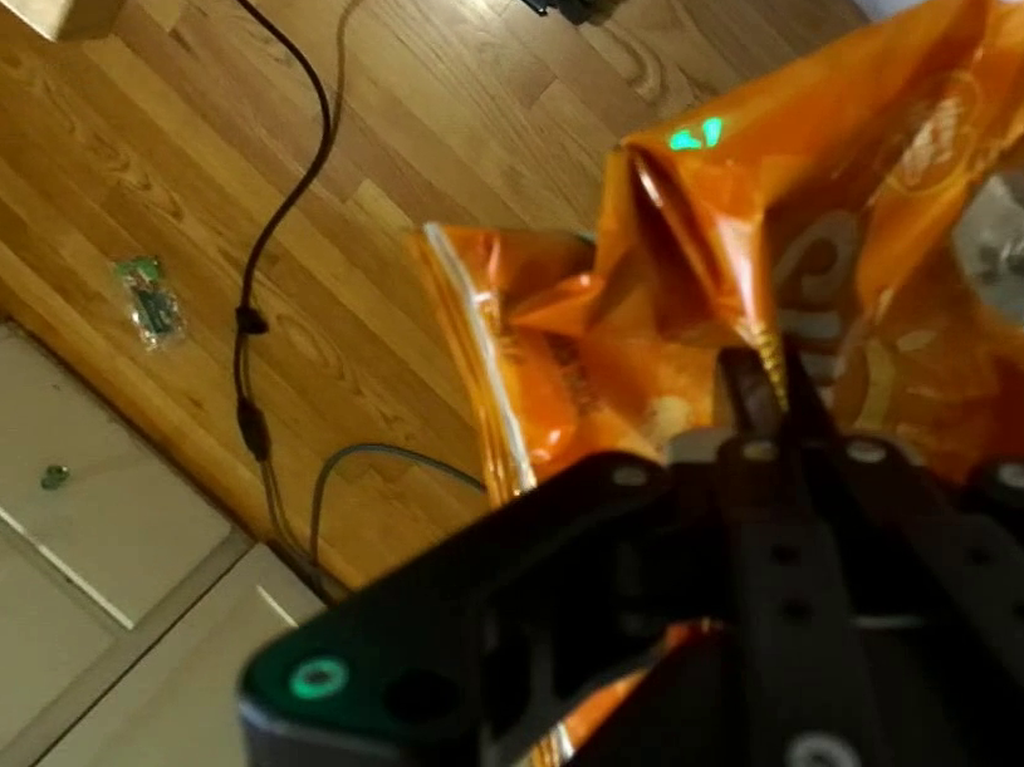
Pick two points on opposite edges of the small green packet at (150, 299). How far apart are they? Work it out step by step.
Actual size ≈ 14.0 cm
Opposite edges: (135, 257), (166, 344)
Size in pixels = √((166 − 135)² + (344 − 257)²) = 92 px
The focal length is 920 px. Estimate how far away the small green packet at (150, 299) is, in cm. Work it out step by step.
Distance = focal length × actual size ÷ size in pixels = 920 × 14.0 ÷ 92 = 140.0 cm
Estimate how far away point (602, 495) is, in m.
0.115
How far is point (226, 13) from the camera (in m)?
1.216
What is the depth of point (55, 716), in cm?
111.0
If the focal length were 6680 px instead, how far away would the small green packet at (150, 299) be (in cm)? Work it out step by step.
Distance = focal length × actual size ÷ size in pixels = 6680 × 14.0 ÷ 92 = 1016.5 cm
